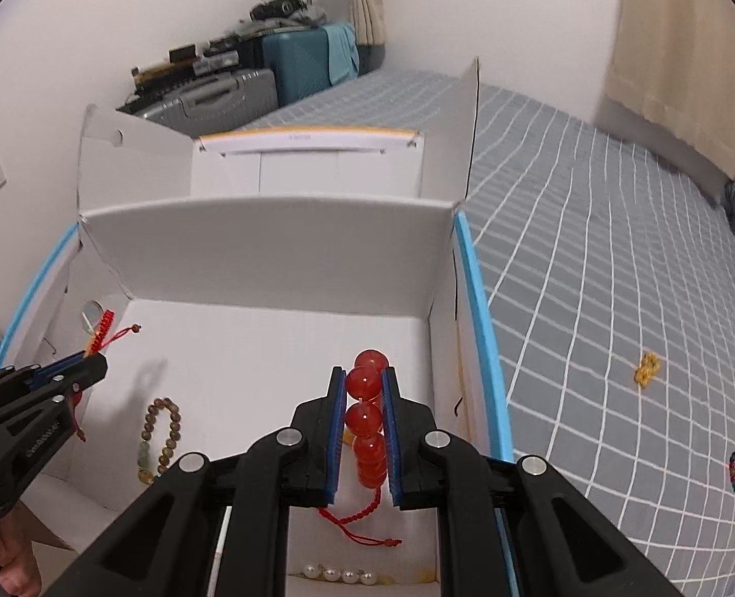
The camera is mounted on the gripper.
Input: is pixel (395, 517) closer than 3.1 inches to the camera
Answer yes or no.
Output: no
Input: Where in the image can you see the grey checked bedsheet?
Output: (614, 274)
Input: Distance of pixel (132, 351) relative to pixel (408, 347)? No need to be exact.
Output: around 11 inches
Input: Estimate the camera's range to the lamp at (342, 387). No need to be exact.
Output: not found
